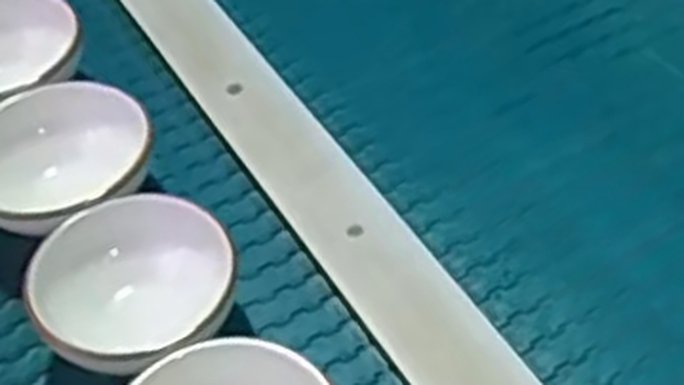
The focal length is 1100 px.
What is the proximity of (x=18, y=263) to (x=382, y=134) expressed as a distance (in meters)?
0.232

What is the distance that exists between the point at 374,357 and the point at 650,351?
14.1 cm

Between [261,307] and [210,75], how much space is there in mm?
200

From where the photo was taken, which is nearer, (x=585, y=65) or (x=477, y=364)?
(x=477, y=364)

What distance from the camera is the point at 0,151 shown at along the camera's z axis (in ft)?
2.201

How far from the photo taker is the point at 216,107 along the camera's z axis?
2.366 feet

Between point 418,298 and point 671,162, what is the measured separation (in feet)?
0.596

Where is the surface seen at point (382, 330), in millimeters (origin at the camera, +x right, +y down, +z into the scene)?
(21, 73, 584)

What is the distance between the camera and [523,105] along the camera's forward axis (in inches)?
27.32

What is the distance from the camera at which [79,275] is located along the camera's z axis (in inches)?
23.41

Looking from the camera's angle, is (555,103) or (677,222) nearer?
(677,222)

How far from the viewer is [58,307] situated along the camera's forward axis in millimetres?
594

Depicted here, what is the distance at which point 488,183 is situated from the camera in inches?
25.61

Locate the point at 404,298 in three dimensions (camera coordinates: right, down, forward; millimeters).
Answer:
(34, 57, 594)

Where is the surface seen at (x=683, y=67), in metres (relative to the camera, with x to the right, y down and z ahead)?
(0.220, -0.081, 0.713)

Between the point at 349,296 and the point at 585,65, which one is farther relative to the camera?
the point at 585,65

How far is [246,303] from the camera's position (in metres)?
0.604

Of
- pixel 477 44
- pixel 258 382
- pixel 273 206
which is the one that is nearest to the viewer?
pixel 258 382

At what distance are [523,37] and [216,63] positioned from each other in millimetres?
207

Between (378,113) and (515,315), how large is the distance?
17.6 cm

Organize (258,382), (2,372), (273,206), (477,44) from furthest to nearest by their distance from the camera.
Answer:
(477,44) → (273,206) → (2,372) → (258,382)

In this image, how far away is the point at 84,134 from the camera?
674mm

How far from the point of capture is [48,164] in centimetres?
67.5
